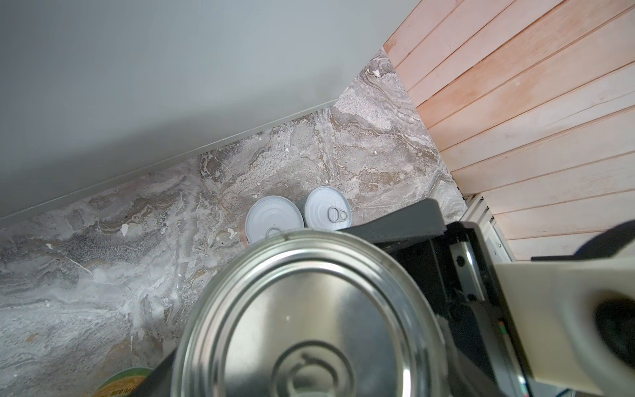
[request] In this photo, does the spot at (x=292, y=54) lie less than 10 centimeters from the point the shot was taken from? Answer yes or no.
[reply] no
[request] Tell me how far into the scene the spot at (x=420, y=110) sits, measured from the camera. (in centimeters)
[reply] 62.3
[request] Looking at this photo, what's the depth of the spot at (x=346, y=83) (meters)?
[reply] 0.374
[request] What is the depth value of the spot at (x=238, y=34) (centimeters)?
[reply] 16.5
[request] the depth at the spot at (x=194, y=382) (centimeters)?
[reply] 6.6
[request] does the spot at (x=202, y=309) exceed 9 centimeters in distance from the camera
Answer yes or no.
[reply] no
